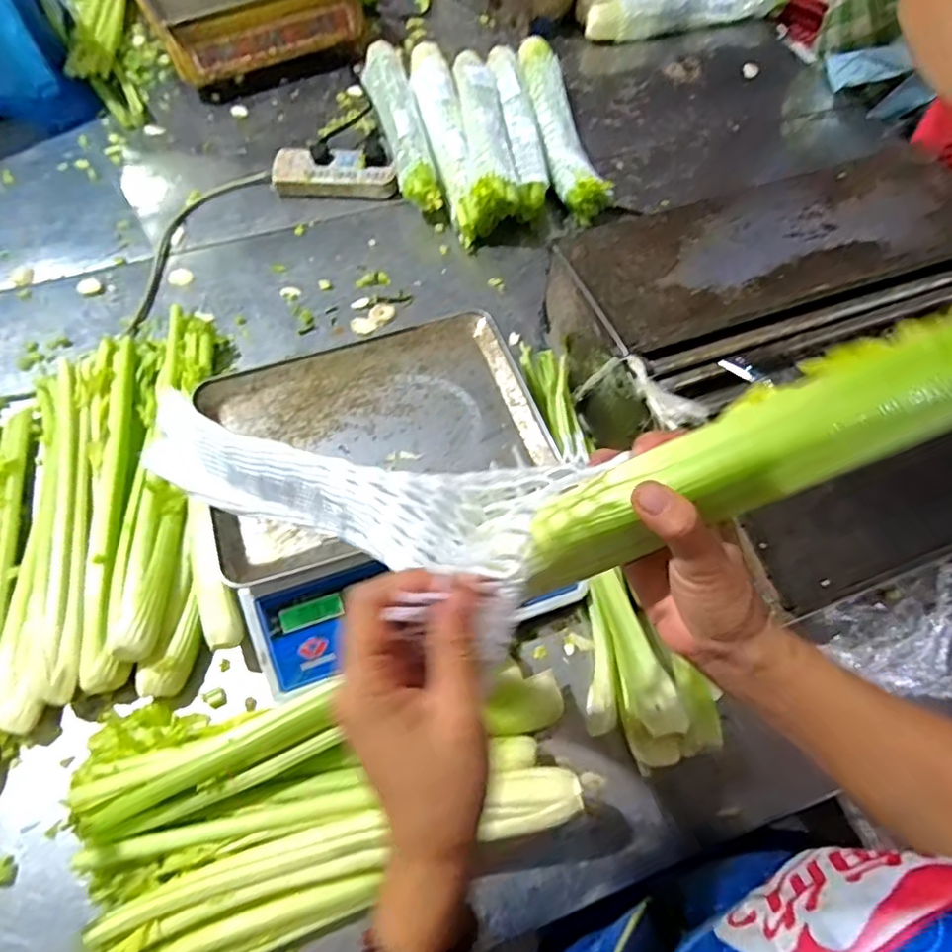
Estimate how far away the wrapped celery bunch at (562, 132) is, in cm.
95.6
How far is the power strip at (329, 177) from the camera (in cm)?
91.5
